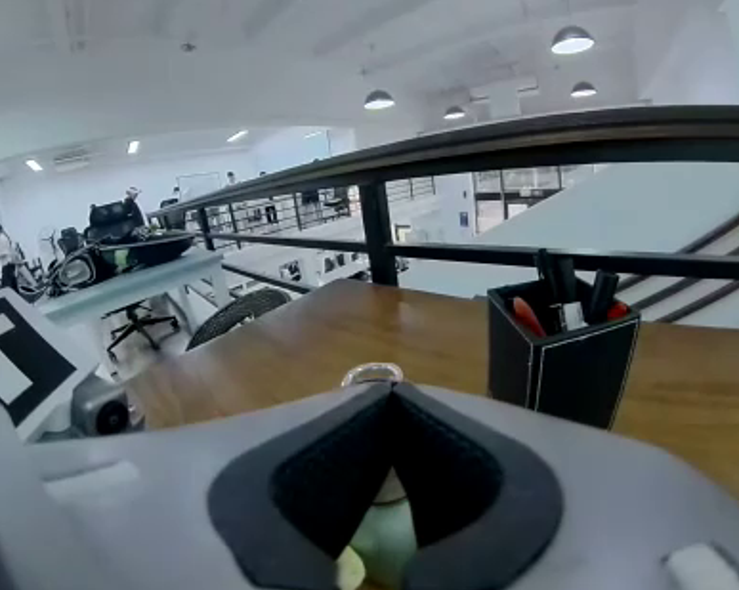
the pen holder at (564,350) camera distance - 16 cm
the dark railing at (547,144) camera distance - 35 cm
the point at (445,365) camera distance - 35 cm
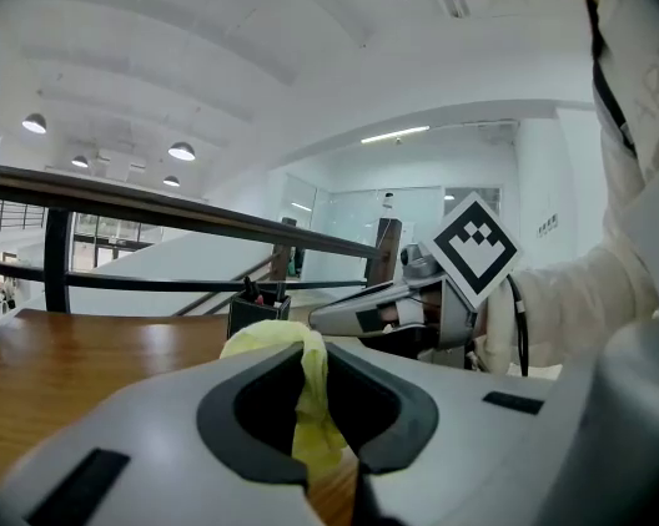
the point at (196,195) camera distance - 500 cm
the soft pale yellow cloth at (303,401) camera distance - 10 cm
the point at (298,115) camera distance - 217 cm
